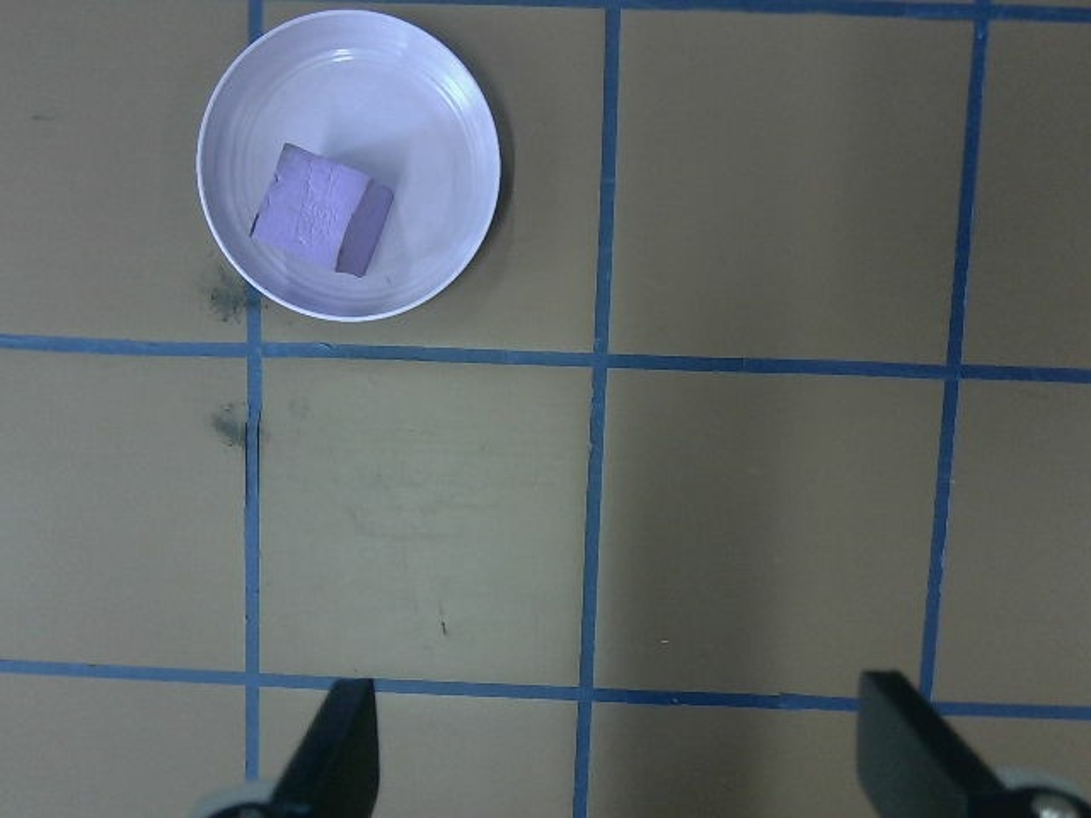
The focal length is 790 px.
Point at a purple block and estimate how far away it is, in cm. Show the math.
Location: (324, 212)
Endpoints: (268, 191), (379, 233)
Span in the image = √((379 − 268)² + (233 − 191)²) = 119 px
Physical span ≈ 7.4 cm
Distance from the camera = focal length × physical span / span in the image = 790 × 7.4 / 119 = 49.1 cm
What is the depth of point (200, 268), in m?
0.55
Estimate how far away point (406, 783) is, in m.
0.57
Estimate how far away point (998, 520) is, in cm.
54.5
